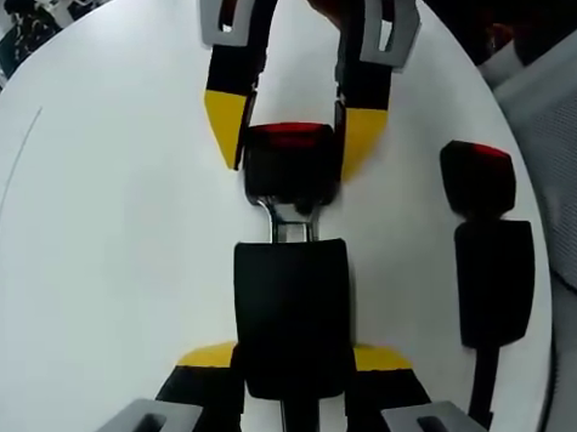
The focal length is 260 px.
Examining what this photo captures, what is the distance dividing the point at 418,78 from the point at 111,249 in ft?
0.893

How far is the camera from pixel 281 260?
104mm

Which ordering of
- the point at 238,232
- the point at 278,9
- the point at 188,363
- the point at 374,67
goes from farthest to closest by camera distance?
the point at 278,9, the point at 238,232, the point at 374,67, the point at 188,363

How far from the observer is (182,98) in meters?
0.178

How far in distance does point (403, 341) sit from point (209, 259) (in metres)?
0.117

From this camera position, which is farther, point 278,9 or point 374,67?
point 278,9

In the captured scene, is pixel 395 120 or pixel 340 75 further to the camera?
pixel 395 120

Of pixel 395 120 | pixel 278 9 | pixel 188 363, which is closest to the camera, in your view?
pixel 188 363

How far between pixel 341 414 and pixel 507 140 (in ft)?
0.804

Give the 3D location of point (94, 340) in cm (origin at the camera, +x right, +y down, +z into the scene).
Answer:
(-13.2, 8.3, 12.2)

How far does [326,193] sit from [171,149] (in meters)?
0.111

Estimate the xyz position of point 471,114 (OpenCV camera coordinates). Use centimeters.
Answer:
(15.6, -8.8, 16.6)

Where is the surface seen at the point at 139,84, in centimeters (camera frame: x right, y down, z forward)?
(-14.3, -12.6, 19.2)

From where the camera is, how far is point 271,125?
0.440 feet

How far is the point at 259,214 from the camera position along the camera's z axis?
14.4 centimetres

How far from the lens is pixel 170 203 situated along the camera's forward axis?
0.149 m

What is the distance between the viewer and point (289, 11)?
22.0 centimetres

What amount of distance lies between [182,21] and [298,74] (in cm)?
19.6

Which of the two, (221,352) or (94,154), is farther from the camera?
(94,154)

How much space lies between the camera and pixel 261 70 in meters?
0.112

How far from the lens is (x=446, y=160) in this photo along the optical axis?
0.447ft

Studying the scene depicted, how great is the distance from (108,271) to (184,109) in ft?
0.423

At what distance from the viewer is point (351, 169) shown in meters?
0.137
